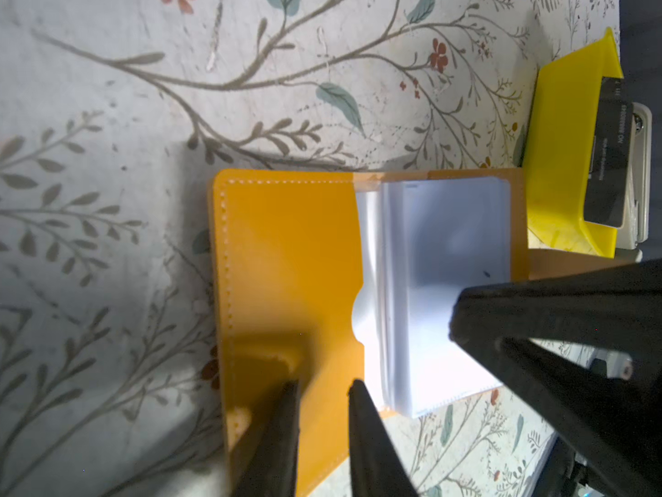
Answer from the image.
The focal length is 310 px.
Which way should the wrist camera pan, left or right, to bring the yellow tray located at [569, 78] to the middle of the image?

right

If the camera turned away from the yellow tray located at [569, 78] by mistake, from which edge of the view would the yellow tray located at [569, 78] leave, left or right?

right

